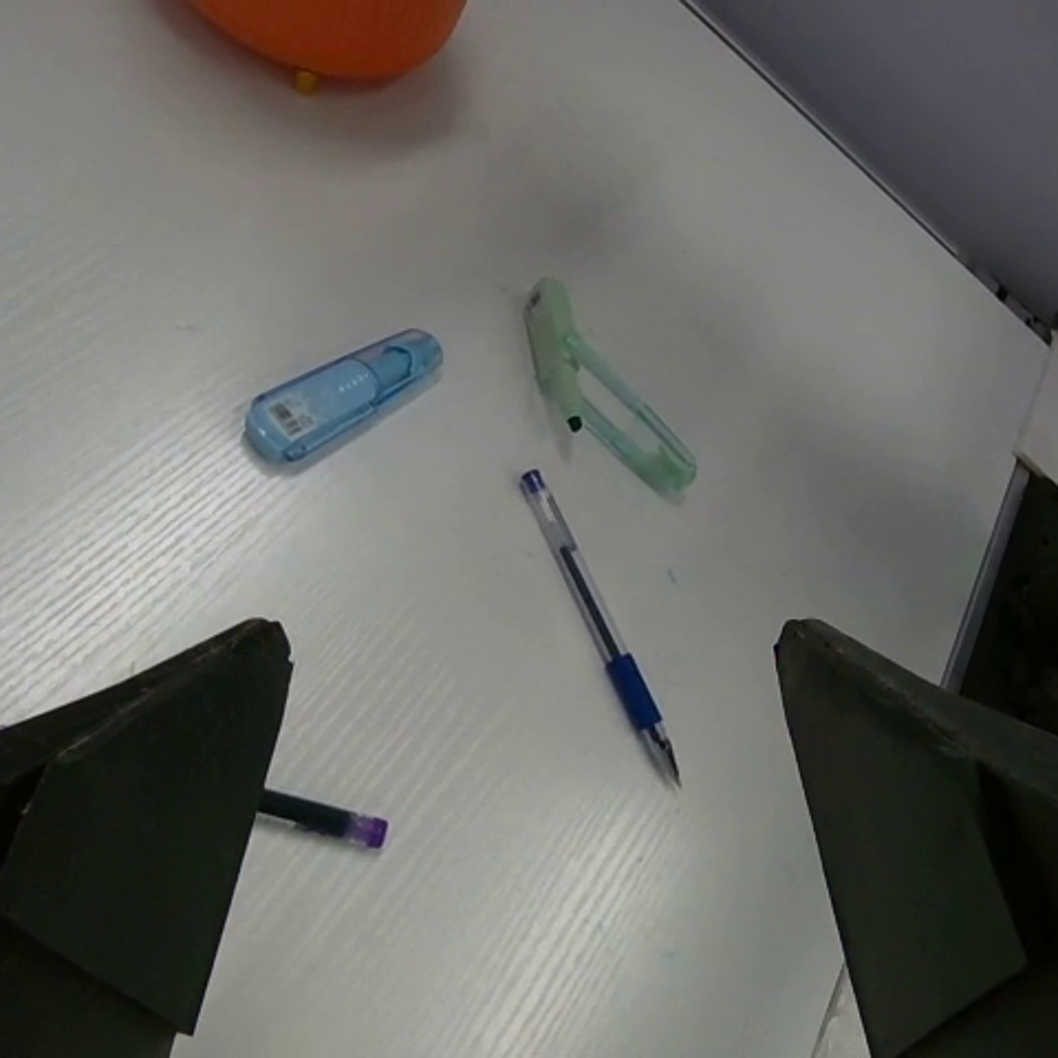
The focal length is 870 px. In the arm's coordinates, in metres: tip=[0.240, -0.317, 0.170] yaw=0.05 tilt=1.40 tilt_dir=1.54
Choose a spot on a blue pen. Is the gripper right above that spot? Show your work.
Blue pen: pixel (624, 673)
Spot straight below the gripper: (350, 805)
Offset right in the image ≈ 0.100 m
Offset up in the image ≈ 0.058 m
Image right, in the arm's axes = (cos(yaw), sin(yaw)) = (cos(0.05), sin(0.05)) = (0.999, 0.050)
Image up, in the arm's axes = (-sin(yaw), cos(yaw)) = (-0.050, 0.999)
Move = offset right × image right + offset up × image up = 0.100 × (0.999, 0.050) + 0.058 × (-0.050, 0.999) = (0.097, 0.063) m
New position = tip + move = (0.240, -0.317) + (0.097, 0.063) = (0.337, -0.254) m
Distance to move = √(0.097² + 0.063²) = 0.116 m
Lined up (within 0.02 m)? 0.116 ≥ 0.02, so no
